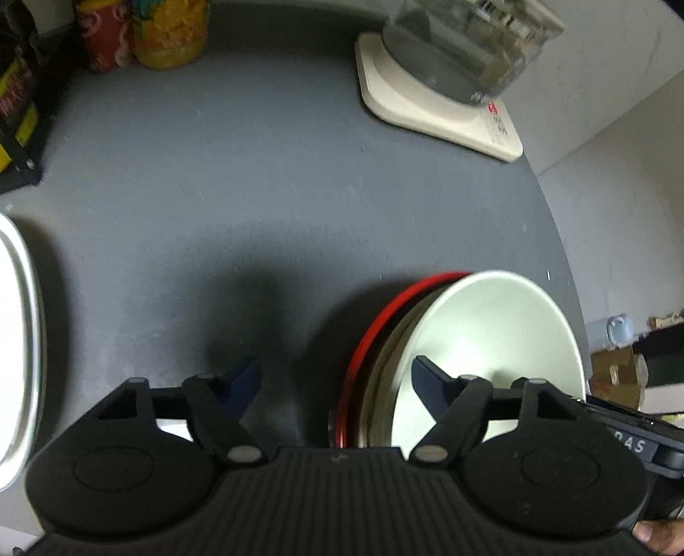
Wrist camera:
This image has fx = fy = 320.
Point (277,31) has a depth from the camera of 29.3 cm.
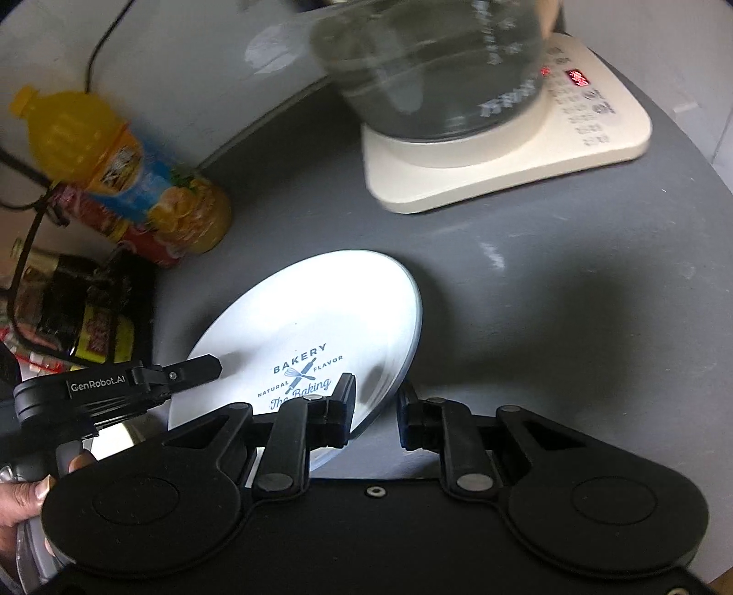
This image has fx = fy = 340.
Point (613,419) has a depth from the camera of 15.3 cm.
